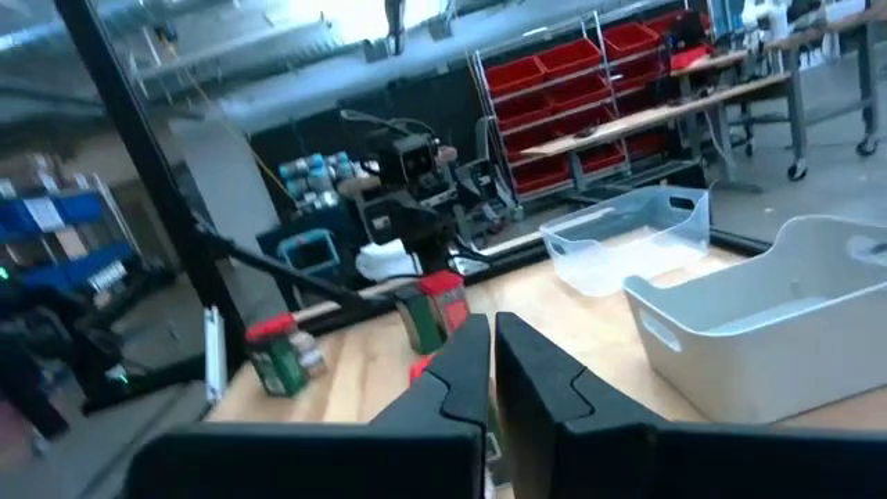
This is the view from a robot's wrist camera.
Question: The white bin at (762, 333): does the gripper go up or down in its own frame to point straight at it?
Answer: down

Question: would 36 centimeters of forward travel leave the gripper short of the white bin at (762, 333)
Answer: no

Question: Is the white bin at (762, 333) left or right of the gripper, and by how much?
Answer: 7.4 inches to the right

